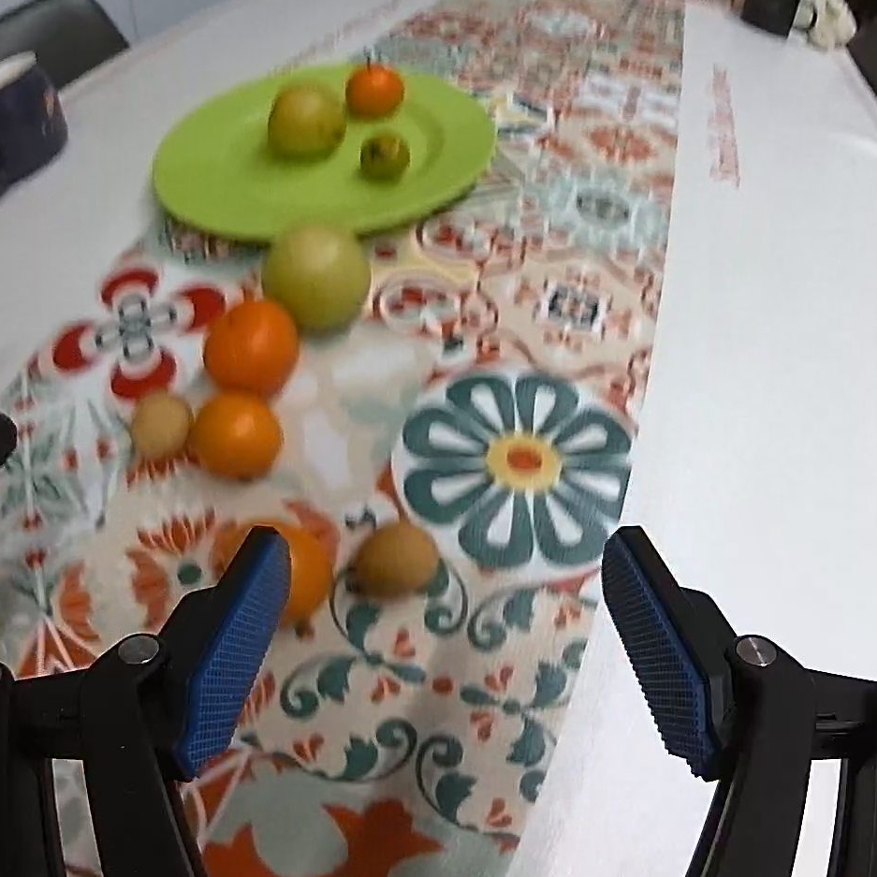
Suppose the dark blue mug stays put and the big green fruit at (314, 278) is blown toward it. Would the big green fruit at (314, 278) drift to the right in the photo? no
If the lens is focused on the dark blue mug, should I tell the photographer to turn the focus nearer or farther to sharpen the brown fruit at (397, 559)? nearer
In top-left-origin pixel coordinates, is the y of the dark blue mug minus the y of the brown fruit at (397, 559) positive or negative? negative
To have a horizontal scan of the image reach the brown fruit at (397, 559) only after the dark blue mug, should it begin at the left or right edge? left
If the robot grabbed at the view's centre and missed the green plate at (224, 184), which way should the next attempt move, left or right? left
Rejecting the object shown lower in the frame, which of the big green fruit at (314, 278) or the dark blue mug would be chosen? the dark blue mug
